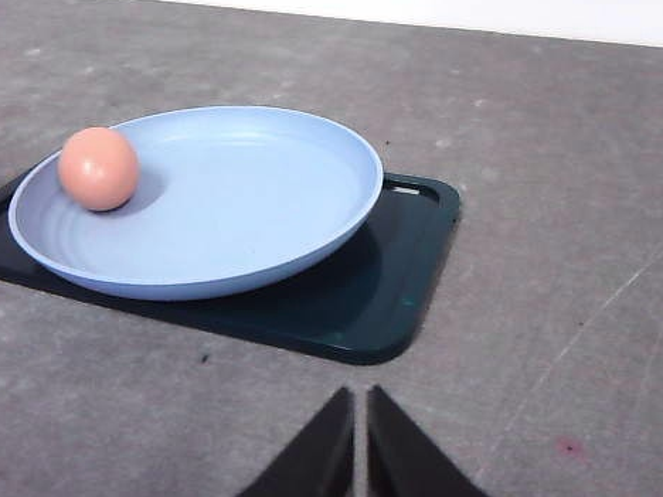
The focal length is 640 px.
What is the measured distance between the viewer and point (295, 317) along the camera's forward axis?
0.303 metres

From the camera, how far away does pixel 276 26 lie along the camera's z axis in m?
0.698

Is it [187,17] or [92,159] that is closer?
[92,159]

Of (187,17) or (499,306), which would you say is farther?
(187,17)

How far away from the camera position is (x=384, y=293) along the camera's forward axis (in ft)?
1.043

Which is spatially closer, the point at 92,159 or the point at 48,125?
the point at 92,159

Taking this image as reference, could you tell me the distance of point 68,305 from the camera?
12.62 inches

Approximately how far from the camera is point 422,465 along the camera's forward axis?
0.295 feet

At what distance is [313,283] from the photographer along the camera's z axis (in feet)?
1.067

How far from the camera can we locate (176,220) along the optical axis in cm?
36.9

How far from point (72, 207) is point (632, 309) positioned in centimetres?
30.5

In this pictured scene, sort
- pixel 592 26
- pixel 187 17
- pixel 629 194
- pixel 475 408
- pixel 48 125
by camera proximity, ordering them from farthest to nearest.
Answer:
pixel 187 17, pixel 592 26, pixel 48 125, pixel 629 194, pixel 475 408

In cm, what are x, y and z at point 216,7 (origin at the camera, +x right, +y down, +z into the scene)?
(-13.3, -27.8, 74.9)

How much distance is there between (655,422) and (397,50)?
0.466 m

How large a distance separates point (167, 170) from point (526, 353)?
248 mm

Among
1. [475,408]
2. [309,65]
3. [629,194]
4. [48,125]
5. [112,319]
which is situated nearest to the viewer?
[475,408]

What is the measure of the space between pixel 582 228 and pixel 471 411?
162mm

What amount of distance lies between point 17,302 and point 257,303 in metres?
0.118

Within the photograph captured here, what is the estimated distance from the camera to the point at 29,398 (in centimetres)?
27.2

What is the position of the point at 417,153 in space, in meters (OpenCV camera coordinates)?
(0.061, -0.067, 0.453)

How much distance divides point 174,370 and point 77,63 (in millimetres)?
420

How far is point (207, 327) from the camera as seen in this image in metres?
0.304

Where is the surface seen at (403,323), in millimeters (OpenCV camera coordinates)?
(33, 35, 295)
